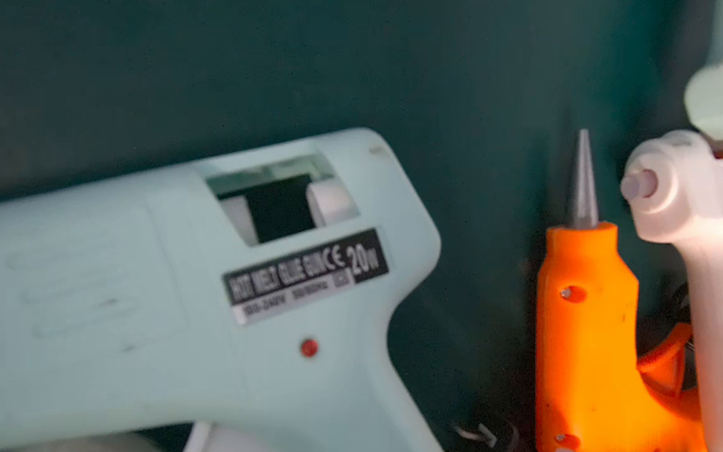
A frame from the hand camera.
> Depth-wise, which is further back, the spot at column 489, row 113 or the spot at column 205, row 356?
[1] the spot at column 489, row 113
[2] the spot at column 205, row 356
[1] the spot at column 489, row 113
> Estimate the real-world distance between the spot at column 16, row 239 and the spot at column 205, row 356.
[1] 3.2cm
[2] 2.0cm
[1] 3.2cm
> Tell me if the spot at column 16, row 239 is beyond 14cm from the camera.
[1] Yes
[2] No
[2] No
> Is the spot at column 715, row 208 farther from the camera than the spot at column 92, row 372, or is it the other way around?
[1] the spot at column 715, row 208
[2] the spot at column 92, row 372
[1] the spot at column 715, row 208
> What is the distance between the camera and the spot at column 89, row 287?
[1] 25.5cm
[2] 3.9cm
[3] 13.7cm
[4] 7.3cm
[4] 7.3cm
